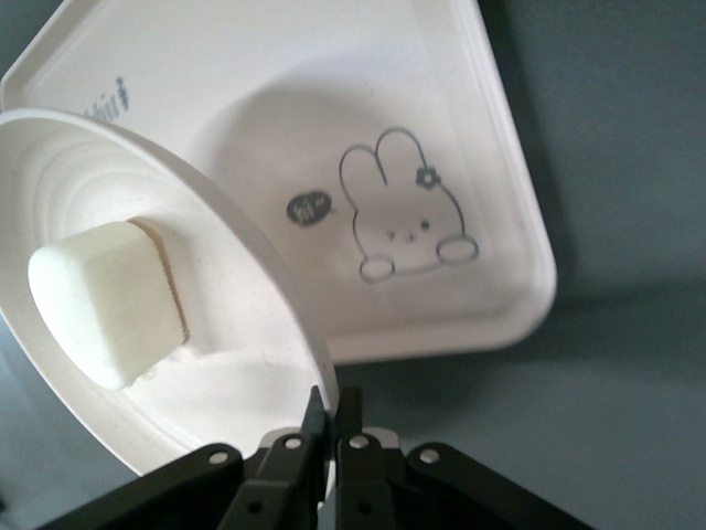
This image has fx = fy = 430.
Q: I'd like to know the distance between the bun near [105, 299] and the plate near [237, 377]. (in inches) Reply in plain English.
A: My estimate is 2.4 inches.
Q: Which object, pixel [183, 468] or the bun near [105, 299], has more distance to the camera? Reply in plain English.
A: It would be the bun near [105, 299].
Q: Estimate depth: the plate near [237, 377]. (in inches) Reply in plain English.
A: Approximately 7.2 inches.
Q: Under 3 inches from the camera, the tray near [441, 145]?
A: no
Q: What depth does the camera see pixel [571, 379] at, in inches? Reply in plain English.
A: Depth: 7.1 inches.
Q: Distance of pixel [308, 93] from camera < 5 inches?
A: no
